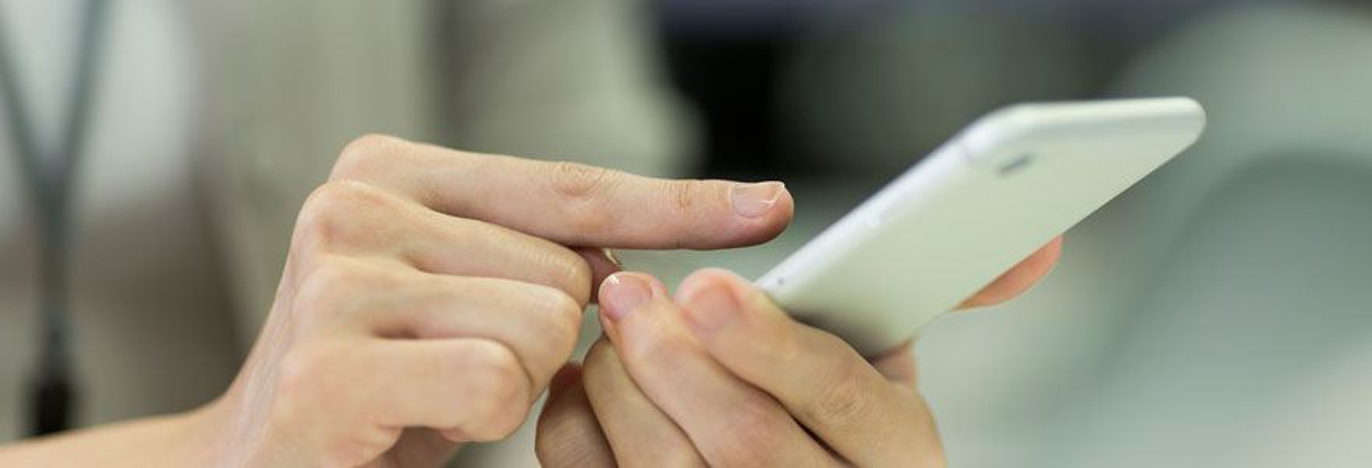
depth reading for the white smartphone at (973, 212) = 26 centimetres
